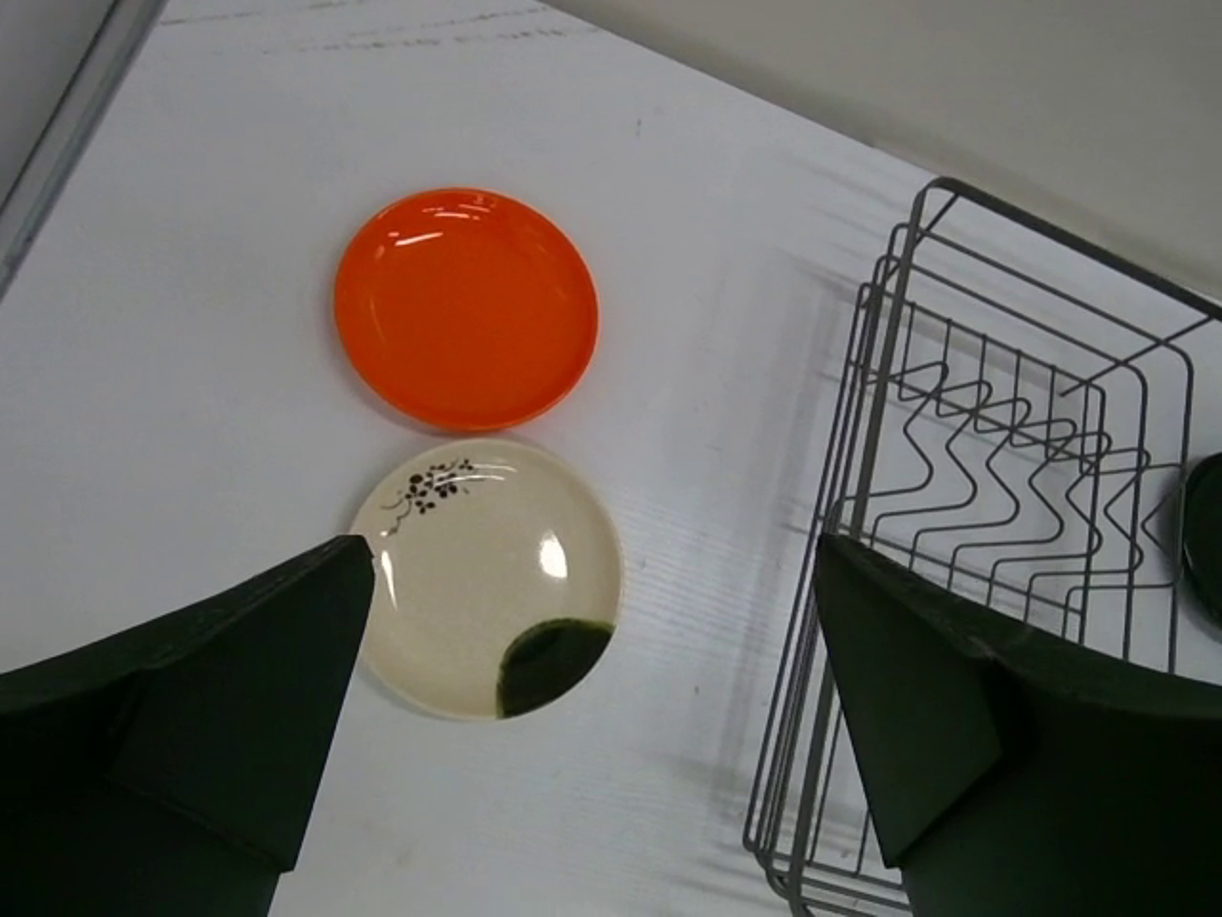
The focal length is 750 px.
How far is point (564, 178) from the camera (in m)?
0.486
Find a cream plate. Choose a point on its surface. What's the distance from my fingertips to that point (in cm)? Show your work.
Where the fingertips would meet: pixel (586, 551), depth ≈ 14.9 cm
Cream plate: pixel (493, 543), depth ≈ 41.9 cm
Forward = object depth − fingertip depth = 41.9 − 14.9 = 27.0 cm
Right of the fingertips ≈ -6.3 cm
Down from the fingertips ≈ 2.5 cm
Distance = √(forward² + right² + down²) = √(27.0² + (-6.3)² + 2.5²) = 27.8 cm
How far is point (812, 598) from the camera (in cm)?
46.3
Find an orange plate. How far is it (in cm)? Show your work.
Location: (464, 295)
Edge pixels: (337, 310), (596, 310)
Size in the image = 596 − 337 = 259 px
Real size ≈ 15.2 cm
Depth = focal length × real size / size in the image = 750 × 15.2 / 259 = 44.0 cm
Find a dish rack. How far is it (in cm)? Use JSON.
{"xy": [1007, 421], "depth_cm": 53.8}
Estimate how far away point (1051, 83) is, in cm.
48.5
